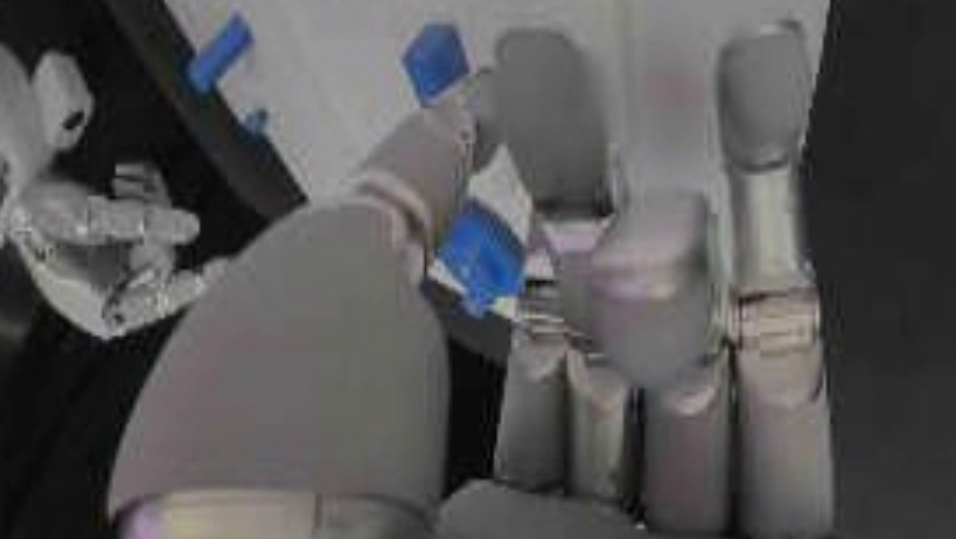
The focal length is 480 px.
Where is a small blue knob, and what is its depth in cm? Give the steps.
Position in the image: (481, 250)
Opposite edges: (454, 272), (512, 234)
Span in pixels = sqrt((512 - 454)^2 + (272 - 234)^2) = 69 px
Physical span: about 3.7 cm
Distance from the camera = focal length * physical span / span in pixels = 480 * 3.7 / 69 = 25.7 cm
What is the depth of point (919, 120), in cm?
9.8
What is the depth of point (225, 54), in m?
0.22
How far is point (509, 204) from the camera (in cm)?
22.5
